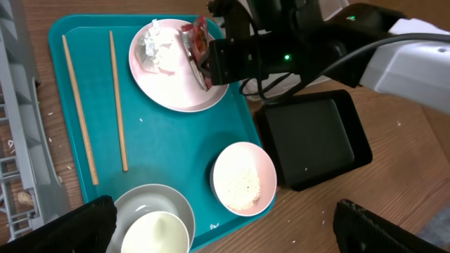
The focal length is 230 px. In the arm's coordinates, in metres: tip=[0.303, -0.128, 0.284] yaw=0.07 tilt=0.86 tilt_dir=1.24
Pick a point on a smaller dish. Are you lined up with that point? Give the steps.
Smaller dish: at (242, 155)
Spot straight below the gripper: (145, 202)
Error right in the image ≈ 0.160 m
Error up in the image ≈ 0.083 m
Image right, in the arm's axes = (cos(yaw), sin(yaw)) = (cos(0.07), sin(0.07)) = (0.998, 0.070)
Image up, in the arm's axes = (-sin(yaw), cos(yaw)) = (-0.070, 0.998)
Move = error right × image right + error up × image up = 0.160 × (0.998, 0.070) + 0.083 × (-0.070, 0.998) = (0.154, 0.094) m
Goal = tip + move = (0.303, -0.128) + (0.154, 0.094) = (0.457, -0.034) m
Distance to move = √(0.154² + 0.094²) = 0.180 m
Lined up (within 0.02 m)? 0.180 ≥ 0.02, so no
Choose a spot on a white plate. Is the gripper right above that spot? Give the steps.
White plate: at (174, 90)
Spot straight below the gripper: (145, 202)
Error right in the image ≈ 0.027 m
Error up in the image ≈ 0.192 m
Image right, in the arm's axes = (cos(yaw), sin(yaw)) = (cos(0.07), sin(0.07)) = (0.998, 0.070)
Image up, in the arm's axes = (-sin(yaw), cos(yaw)) = (-0.070, 0.998)
Move = error right × image right + error up × image up = 0.027 × (0.998, 0.070) + 0.192 × (-0.070, 0.998) = (0.014, 0.194) m
Goal = tip + move = (0.303, -0.128) + (0.014, 0.194) = (0.317, 0.066) m
Distance to move = √(0.014² + 0.194²) = 0.195 m
Lined up (within 0.02 m)? 0.195 ≥ 0.02, so no
